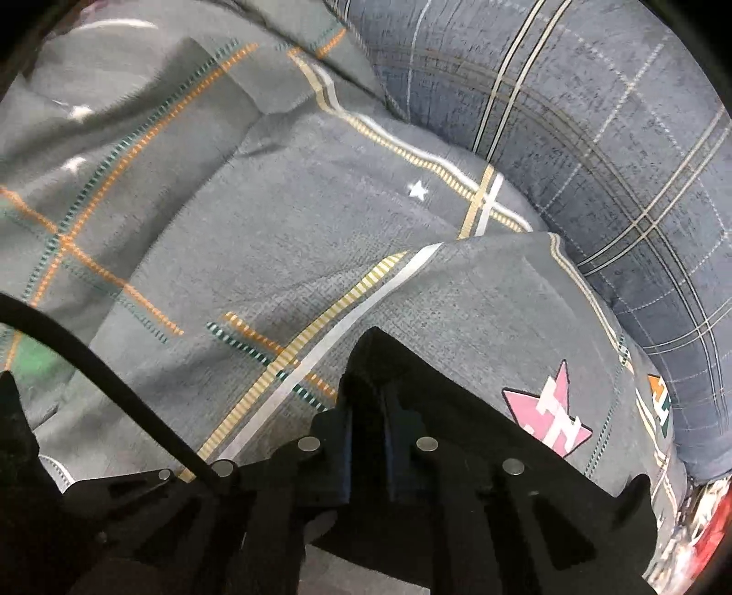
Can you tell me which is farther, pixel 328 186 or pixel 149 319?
pixel 328 186

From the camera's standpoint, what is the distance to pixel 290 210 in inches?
6.32

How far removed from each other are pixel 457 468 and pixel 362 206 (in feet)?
0.50

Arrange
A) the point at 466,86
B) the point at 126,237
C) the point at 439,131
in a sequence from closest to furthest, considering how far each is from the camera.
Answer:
the point at 126,237
the point at 466,86
the point at 439,131

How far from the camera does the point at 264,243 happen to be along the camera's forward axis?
0.502 ft

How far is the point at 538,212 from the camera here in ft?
0.67

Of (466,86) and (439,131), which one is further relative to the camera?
(439,131)

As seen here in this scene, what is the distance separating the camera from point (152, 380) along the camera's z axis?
11.5 centimetres

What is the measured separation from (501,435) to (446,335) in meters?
0.06

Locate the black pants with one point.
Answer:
(481,458)

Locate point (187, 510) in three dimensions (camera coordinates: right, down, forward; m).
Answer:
(-0.048, 0.054, 0.053)

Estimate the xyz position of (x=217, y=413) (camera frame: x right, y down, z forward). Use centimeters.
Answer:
(-7.5, 5.1, 12.7)

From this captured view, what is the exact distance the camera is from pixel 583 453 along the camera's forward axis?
0.15 m

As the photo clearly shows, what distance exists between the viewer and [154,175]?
0.12 m

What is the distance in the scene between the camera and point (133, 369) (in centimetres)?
11.3

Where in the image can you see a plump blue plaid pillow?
(595,137)

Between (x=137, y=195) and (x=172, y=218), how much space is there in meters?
0.03

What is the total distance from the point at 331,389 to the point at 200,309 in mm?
85

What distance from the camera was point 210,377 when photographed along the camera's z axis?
0.416 feet
